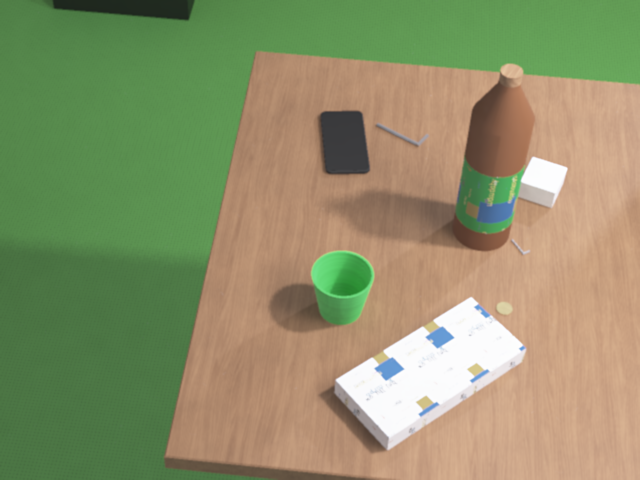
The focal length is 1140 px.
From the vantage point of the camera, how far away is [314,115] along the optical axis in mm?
1927

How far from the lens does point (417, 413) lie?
1.49 metres

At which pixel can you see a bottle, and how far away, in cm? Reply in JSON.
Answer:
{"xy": [493, 163], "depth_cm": 159.5}

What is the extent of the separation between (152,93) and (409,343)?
6.537 feet

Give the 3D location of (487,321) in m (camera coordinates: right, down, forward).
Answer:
(0.234, 0.114, 1.595)

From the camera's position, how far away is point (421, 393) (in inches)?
59.42

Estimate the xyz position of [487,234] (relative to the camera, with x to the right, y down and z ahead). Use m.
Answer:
(0.249, -0.008, 1.700)

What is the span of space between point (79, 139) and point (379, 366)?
190.6 centimetres

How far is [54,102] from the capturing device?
131.11 inches

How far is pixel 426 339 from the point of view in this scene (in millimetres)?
1571

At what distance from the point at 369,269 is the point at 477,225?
0.647 feet

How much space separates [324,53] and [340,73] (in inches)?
60.81

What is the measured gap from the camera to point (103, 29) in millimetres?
3572

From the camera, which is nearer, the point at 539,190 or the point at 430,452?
the point at 430,452

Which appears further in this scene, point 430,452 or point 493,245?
point 493,245

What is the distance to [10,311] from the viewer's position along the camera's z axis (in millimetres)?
2799

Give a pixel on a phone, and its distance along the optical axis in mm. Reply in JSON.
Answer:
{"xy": [344, 142], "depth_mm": 1872}

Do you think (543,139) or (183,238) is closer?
(543,139)

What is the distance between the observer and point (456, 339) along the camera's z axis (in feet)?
5.16
